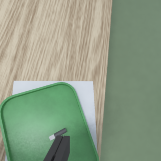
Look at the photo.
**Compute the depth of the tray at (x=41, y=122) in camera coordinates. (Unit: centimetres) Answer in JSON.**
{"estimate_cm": 44.3}

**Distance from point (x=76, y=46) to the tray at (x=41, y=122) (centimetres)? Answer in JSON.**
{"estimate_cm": 29.2}

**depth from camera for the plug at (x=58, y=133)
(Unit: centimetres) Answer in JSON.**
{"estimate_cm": 42.6}

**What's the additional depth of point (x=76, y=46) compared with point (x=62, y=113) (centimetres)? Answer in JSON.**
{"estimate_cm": 9.0}

